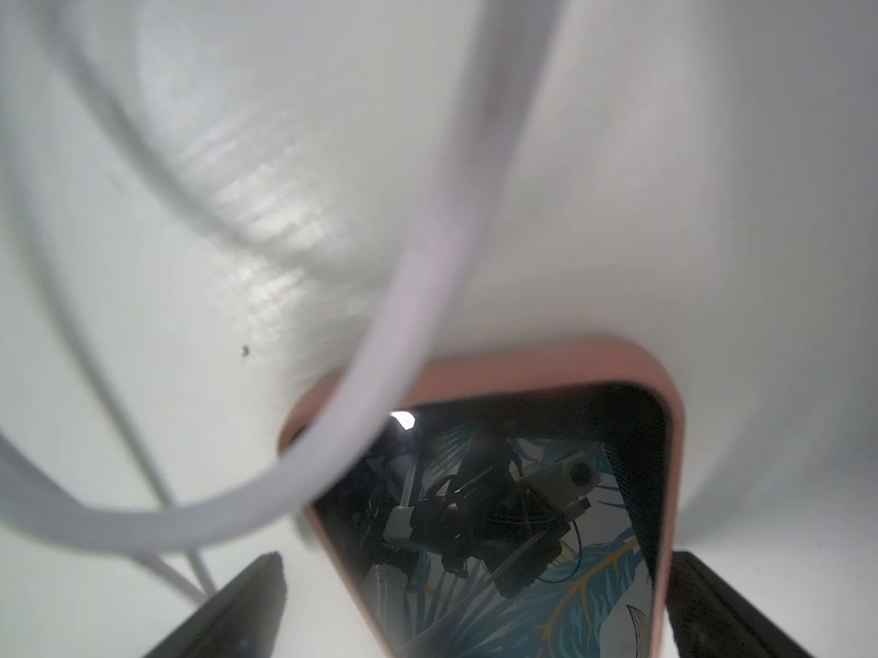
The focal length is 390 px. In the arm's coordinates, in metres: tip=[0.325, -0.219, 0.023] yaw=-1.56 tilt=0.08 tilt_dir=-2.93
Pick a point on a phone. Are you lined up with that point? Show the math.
Phone: pixel (495, 529)
Spot straight below the gripper: (473, 567)
Offset right in the picture ≈ 0.004 m
Offset up in the picture ≈ 0.020 m
Picture right, in the arm's axes = (cos(yaw), sin(yaw)) = (cos(-1.56), sin(-1.56)) = (0.011, -1.000)
Picture up, in the arm's axes = (-sin(yaw), cos(yaw)) = (1.000, 0.011)
Move = offset right · picture right + offset up · picture up = 0.004 · (0.011, -1.000) + 0.020 · (1.000, 0.011) = (0.020, -0.004) m
New position = tip + move = (0.325, -0.219) + (0.020, -0.004) = (0.345, -0.223) m
Distance to move = √(0.020² + (-0.004)²) = 0.02040 m
Lined up (within 0.02 m)? 0.02040 ≥ 0.02, so no
